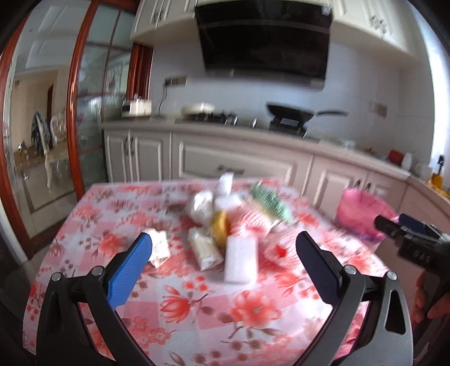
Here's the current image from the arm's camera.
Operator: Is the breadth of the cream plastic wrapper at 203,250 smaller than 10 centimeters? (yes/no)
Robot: yes
